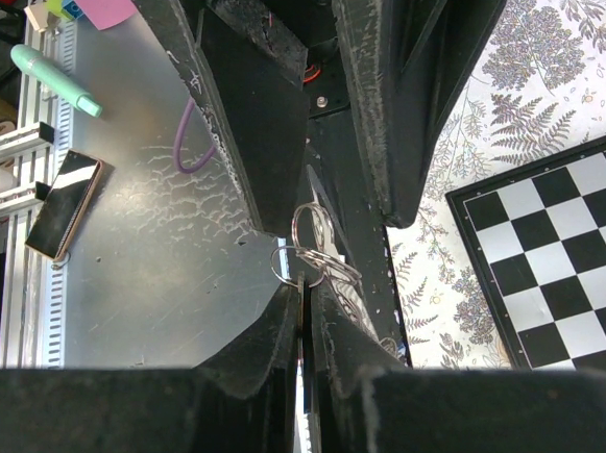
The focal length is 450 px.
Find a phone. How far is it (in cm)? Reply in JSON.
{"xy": [68, 197], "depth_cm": 67.6}
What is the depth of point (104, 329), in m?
0.609
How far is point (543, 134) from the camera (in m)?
0.489
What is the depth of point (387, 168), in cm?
11.2
